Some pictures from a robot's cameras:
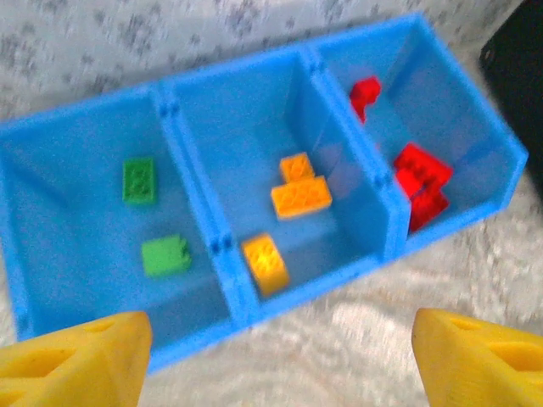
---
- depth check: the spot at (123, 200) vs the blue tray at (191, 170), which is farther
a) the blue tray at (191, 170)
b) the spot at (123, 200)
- b) the spot at (123, 200)
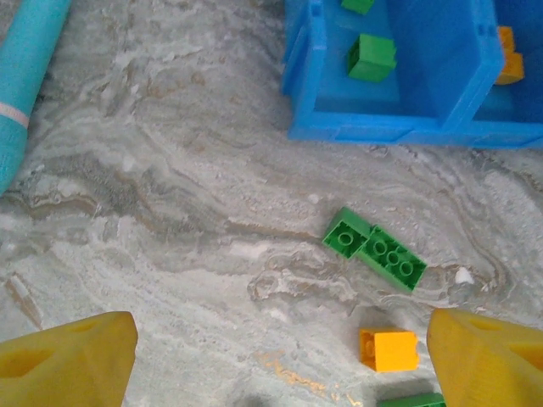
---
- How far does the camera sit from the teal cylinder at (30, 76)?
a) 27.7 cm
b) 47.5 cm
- a) 27.7 cm
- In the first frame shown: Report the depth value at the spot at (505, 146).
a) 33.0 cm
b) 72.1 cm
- a) 33.0 cm
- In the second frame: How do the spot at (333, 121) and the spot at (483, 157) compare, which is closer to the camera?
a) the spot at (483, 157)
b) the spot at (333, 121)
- b) the spot at (333, 121)
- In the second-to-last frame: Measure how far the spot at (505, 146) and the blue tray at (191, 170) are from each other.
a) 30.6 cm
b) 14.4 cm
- a) 30.6 cm
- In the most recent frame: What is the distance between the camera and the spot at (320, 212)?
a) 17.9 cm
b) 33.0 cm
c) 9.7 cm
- b) 33.0 cm
